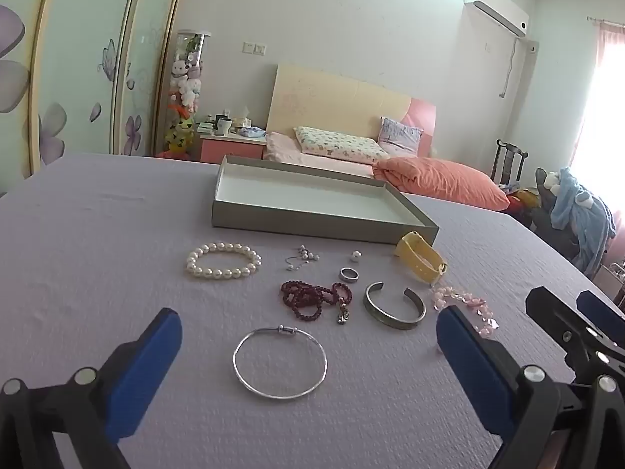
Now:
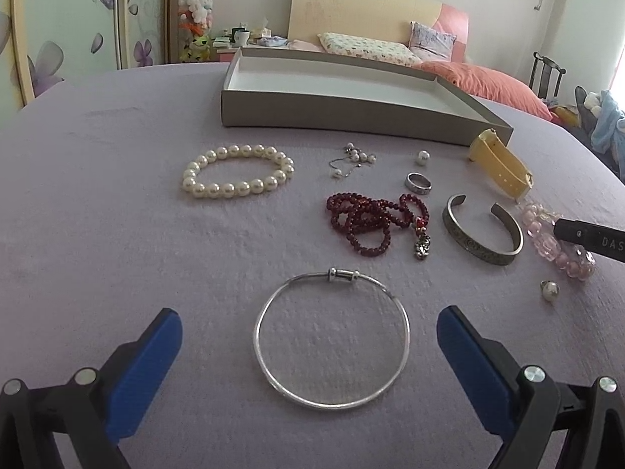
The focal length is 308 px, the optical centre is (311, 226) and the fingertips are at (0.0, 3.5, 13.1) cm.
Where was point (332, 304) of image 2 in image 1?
[279, 346]
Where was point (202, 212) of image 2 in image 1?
[200, 287]
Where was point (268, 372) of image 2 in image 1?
[240, 377]
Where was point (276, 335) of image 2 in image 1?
[245, 359]
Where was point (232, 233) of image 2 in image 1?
[219, 302]
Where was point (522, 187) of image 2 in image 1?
[435, 275]
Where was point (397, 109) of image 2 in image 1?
[343, 220]
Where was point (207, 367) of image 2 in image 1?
[204, 374]
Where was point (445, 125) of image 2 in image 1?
[381, 230]
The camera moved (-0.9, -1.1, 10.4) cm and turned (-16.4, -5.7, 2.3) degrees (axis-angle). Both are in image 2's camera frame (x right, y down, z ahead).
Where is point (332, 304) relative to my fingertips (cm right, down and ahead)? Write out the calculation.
In image 1: (279, 346)
Lens distortion: too large to triangulate
Depth by eye ≈ 14.5 cm
Right of the camera = (x − centre x) × depth / focal length = (332 − 311) × 14.5 / 308 = 1.0 cm
Down from the camera = (y − centre y) × depth / focal length = (304 − 226) × 14.5 / 308 = 3.7 cm
From the fingertips = (right, down, depth) − fingertips = (1.0, 3.7, 14.5) − (0.0, 3.5, 13.1) = (1.0, 0.2, 1.4) cm
If I closed now, would that point be between the fingertips? maybe
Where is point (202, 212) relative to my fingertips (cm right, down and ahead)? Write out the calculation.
In image 1: (200, 287)
Lens distortion: too large to triangulate
Depth by eye ≈ 17.8 cm
Right of the camera ≈ -6.5 cm
Down from the camera ≈ -0.8 cm
From the fingertips = (right, down, depth) − fingertips = (-6.5, -0.8, 17.8) − (0.0, 3.5, 13.1) = (-6.5, -4.3, 4.7) cm
If I closed now, would that point be between the fingertips? no
